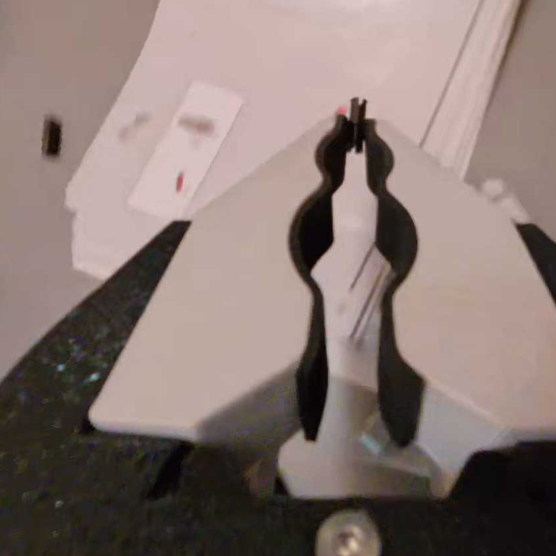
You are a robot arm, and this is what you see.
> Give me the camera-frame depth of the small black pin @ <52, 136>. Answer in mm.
217 millimetres
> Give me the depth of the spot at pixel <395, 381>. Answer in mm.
78 millimetres
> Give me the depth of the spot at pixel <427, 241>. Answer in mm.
90 millimetres
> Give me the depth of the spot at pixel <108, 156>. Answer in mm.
211 millimetres
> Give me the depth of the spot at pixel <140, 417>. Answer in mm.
72 millimetres
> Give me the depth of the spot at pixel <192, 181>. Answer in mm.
197 millimetres
